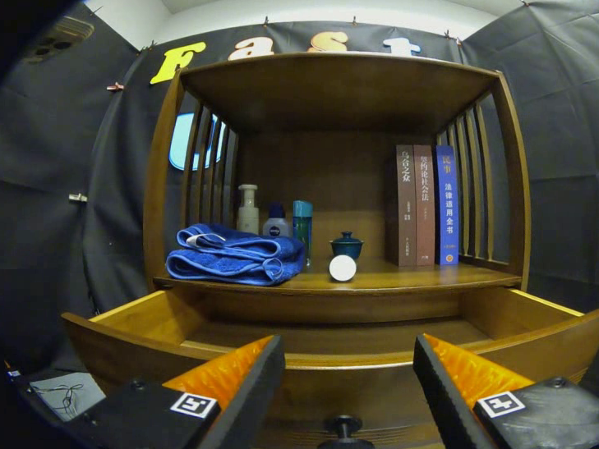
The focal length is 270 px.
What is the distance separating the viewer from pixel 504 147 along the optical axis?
12.07 inches

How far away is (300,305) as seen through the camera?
0.460 m

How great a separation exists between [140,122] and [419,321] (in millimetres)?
1432

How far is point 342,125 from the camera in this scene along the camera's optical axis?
2.027 ft

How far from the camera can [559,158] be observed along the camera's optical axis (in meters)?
0.541

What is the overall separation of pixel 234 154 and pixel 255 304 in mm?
440

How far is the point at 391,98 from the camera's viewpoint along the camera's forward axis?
0.454 metres

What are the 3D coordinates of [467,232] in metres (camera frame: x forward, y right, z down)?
(0.464, 0.335, 0.017)

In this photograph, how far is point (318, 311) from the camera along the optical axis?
45.7 cm

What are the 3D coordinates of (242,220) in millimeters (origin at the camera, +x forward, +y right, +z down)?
(557, -120, -10)

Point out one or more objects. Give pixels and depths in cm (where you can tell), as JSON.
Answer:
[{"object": "dark teal lidded cup", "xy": [346, 245], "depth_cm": 53.8}, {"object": "wooden cabinet", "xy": [338, 92], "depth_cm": 44.8}, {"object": "pale pump bottle", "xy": [247, 209], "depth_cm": 56.1}, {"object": "teal bottle", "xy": [303, 226], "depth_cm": 53.3}, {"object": "dark drawer knob", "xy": [343, 427]}]

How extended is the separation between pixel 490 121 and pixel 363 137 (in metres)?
0.688

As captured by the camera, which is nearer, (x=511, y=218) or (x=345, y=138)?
(x=511, y=218)

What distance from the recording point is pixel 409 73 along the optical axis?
0.349m

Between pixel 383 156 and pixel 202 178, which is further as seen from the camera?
pixel 383 156

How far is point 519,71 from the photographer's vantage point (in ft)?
2.071

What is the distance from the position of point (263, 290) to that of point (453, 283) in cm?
24.2
